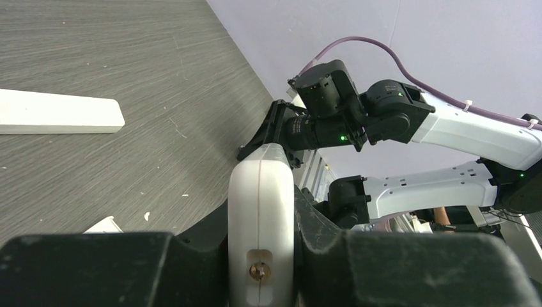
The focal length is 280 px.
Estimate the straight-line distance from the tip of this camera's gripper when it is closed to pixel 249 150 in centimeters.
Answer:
33.8

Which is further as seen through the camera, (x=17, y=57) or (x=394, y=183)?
(x=394, y=183)

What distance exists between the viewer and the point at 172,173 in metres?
0.370

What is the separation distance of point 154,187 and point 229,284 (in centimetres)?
31.4

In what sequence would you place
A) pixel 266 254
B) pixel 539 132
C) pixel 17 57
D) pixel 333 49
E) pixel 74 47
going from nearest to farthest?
pixel 266 254
pixel 17 57
pixel 74 47
pixel 539 132
pixel 333 49

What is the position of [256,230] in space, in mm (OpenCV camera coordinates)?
(-3, 18, 66)

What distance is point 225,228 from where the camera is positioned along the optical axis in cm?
8.4

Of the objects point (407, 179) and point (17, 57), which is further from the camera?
point (407, 179)

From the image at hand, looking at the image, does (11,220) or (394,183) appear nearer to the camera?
(11,220)

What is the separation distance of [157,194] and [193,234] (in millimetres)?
287

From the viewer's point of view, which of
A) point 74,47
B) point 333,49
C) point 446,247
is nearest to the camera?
point 446,247

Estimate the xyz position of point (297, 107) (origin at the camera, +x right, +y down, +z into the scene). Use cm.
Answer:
(4.6, -8.0, 47.5)

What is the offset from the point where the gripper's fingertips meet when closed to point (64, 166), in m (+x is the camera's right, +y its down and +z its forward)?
(-0.199, -0.006, 0.119)

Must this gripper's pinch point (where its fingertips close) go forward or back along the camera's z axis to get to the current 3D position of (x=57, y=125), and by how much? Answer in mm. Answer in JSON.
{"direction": "forward", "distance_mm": 112}

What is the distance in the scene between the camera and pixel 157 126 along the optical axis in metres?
0.385

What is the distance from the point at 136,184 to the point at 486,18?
74.6 centimetres

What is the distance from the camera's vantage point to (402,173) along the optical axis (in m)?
0.786

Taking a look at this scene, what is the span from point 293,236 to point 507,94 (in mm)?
797

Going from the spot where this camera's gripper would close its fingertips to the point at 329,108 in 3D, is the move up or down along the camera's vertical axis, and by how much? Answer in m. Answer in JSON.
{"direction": "up", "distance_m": 0.079}

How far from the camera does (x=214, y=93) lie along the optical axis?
53.7 centimetres

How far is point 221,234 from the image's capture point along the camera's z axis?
0.078m

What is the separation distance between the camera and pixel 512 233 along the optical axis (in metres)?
0.861

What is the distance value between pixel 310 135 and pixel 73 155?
0.967ft

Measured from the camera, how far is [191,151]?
1.367 feet

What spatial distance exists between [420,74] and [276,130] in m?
0.439

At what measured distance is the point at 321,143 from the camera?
0.413m

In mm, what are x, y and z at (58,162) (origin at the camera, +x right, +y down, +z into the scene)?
(-206, 8, 265)
